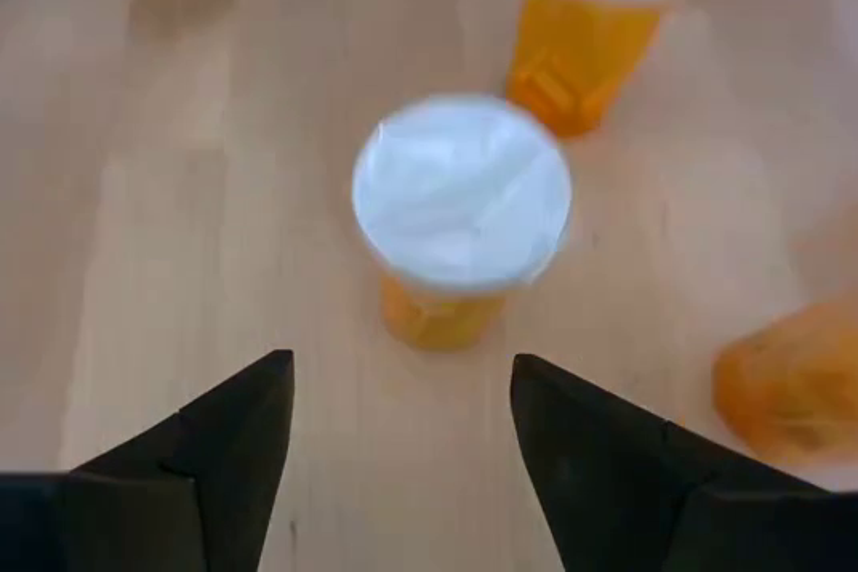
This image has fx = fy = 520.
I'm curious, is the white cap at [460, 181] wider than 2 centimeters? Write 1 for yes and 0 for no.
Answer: 1
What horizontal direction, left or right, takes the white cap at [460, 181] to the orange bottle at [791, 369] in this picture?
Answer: right
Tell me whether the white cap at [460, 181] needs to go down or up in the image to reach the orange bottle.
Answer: down
